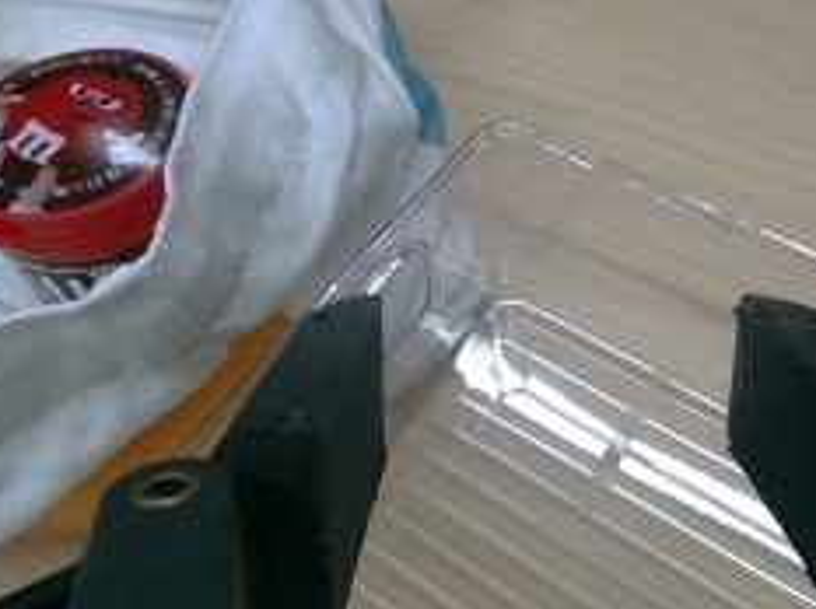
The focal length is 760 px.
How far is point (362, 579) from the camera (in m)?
0.208
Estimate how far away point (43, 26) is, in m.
0.282
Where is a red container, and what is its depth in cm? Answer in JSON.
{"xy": [64, 134], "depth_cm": 18.9}
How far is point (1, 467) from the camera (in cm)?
14.4
